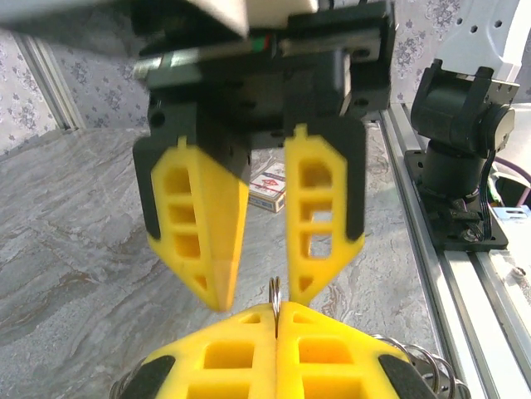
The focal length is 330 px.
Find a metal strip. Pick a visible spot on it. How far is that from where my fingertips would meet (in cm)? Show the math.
Where the fingertips would meet: at (274, 322), depth ≈ 9.3 cm
Metal strip: at (454, 340), depth ≈ 25.5 cm
Ahead = object depth − fingertip depth = 25.5 − 9.3 = 16.2 cm
Right of the fingertips ≈ 14.5 cm
Down from the fingertips ≈ 7.6 cm
Distance = √(ahead² + right² + down²) = √(16.2² + 14.5² + 7.6²) = 23.0 cm
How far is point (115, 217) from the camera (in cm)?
43.0
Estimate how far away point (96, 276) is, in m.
0.347
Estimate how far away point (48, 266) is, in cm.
36.6
